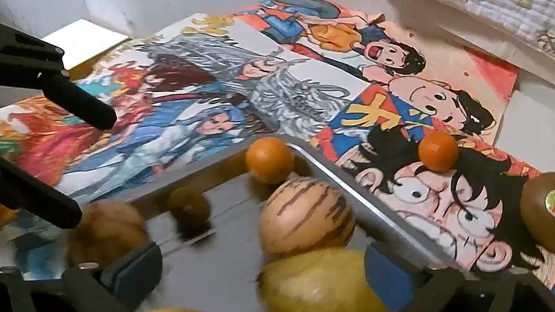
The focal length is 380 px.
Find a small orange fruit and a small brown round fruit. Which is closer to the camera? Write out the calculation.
Small orange fruit: pixel (268, 159), depth ≈ 26.5 cm
Small brown round fruit: pixel (112, 229), depth ≈ 19.4 cm
Compare the depths: 19.4 < 26.5
Answer: small brown round fruit
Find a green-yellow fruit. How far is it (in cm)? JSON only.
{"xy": [318, 294], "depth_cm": 16.0}
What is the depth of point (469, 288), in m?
0.077
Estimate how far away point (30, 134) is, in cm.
31.2
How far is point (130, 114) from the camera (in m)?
0.340
